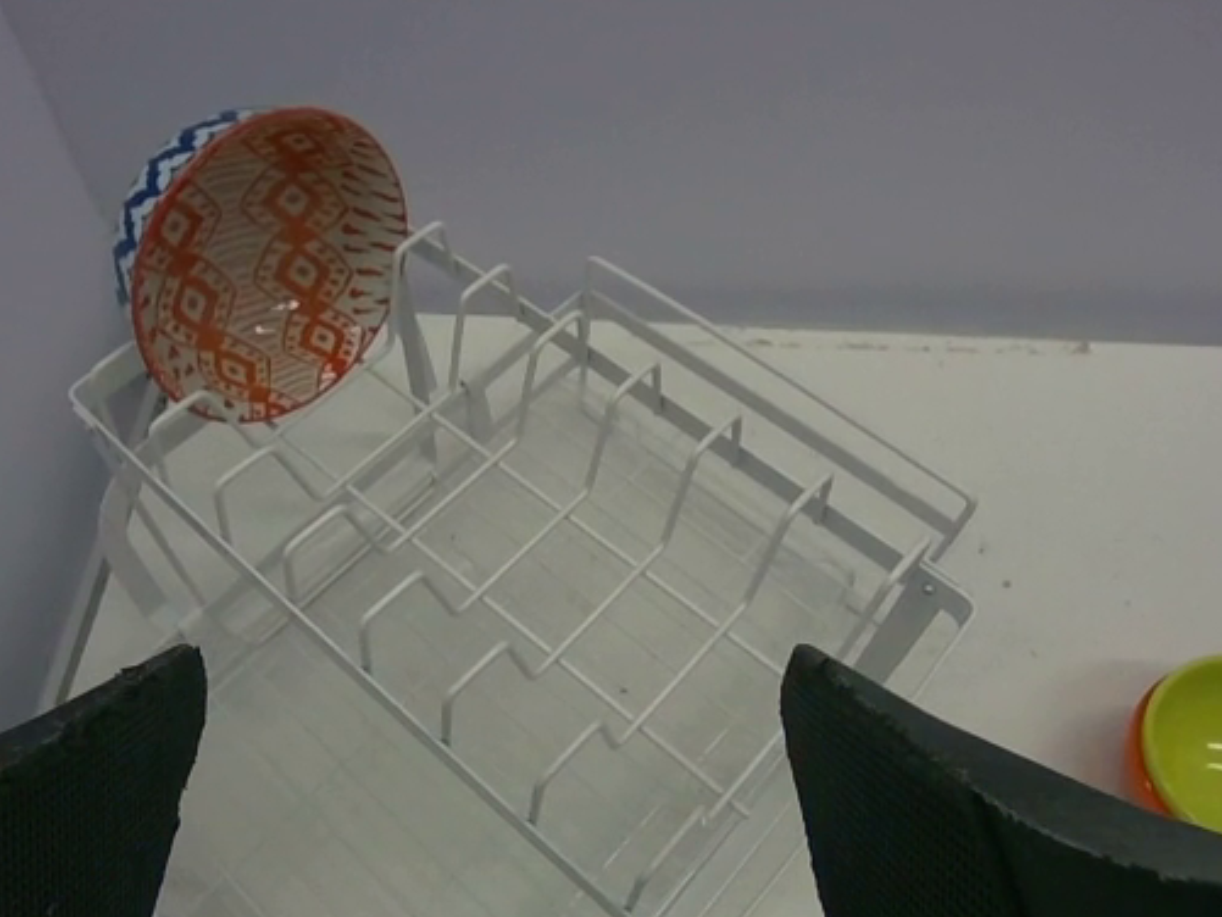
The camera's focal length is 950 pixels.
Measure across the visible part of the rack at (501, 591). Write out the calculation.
Actual size ~ 40.7 cm
Opposite edges: (73, 390), (760, 900)
Apparent size = sqrt((760 - 73)**2 + (900 - 390)**2) = 856 px
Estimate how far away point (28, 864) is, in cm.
9.7
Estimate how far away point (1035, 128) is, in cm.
57.8
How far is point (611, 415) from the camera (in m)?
0.645
